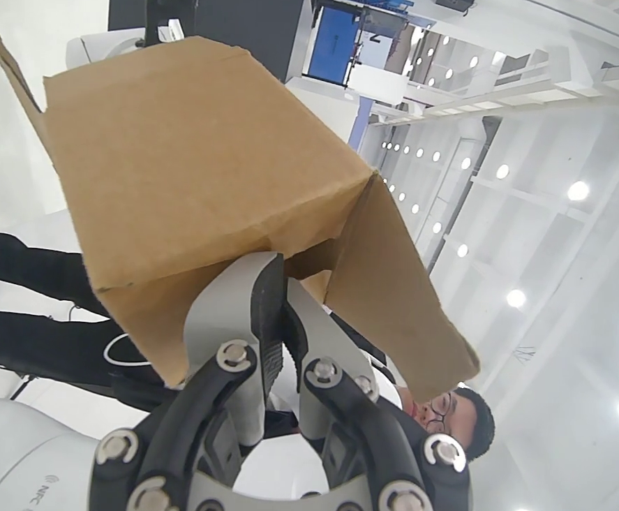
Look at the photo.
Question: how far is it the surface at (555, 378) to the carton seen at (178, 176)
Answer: 16.0 ft

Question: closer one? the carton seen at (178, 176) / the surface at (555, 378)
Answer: the carton seen at (178, 176)

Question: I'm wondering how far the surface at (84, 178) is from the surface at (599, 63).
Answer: 24.3 ft

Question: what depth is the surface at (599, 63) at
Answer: 17.2 ft

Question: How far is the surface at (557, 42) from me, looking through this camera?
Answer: 18.0 ft

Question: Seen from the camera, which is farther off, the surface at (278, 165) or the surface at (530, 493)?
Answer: the surface at (530, 493)

